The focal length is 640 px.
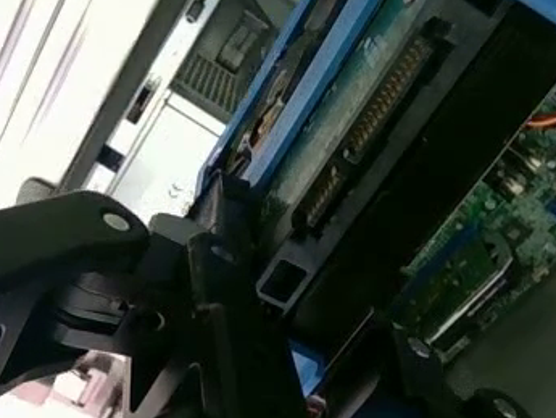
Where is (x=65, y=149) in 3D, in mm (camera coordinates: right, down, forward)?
(-167, -47, 501)

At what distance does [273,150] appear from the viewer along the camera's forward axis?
15.6 centimetres

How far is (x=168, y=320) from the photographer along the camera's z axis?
0.367 ft

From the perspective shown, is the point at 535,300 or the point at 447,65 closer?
the point at 447,65

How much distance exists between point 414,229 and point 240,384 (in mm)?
53

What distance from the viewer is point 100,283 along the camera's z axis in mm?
105

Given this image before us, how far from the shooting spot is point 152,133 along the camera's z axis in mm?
325

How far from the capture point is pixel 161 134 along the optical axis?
1.067ft

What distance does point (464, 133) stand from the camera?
11.2 centimetres

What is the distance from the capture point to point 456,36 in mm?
108

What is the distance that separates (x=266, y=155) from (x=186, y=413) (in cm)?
8.9

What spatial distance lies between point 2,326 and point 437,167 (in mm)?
77

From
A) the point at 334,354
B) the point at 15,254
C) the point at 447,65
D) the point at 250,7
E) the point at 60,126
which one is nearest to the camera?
the point at 15,254

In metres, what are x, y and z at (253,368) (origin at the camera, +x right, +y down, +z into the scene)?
(-0.003, 0.022, 0.085)

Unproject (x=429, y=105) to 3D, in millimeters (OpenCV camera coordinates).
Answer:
(25, -17, 111)

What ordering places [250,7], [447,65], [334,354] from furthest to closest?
[250,7] → [334,354] → [447,65]

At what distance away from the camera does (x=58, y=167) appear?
507 millimetres

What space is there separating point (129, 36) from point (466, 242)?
29.1cm

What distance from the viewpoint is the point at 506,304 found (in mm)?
538

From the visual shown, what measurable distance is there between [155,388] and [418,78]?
6.7cm

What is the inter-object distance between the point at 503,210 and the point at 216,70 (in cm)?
25.1

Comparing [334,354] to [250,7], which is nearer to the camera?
[334,354]

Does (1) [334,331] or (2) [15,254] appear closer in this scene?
(2) [15,254]
